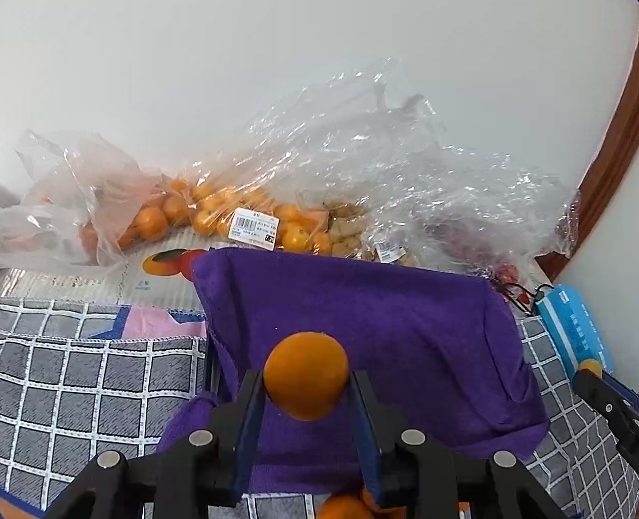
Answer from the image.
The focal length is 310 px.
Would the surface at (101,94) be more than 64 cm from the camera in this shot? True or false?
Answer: false
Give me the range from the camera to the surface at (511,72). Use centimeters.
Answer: 33.4 cm
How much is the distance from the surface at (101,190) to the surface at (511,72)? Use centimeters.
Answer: 52.9 cm
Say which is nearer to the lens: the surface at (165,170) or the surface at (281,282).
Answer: the surface at (281,282)
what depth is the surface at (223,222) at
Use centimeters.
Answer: 34.4 cm
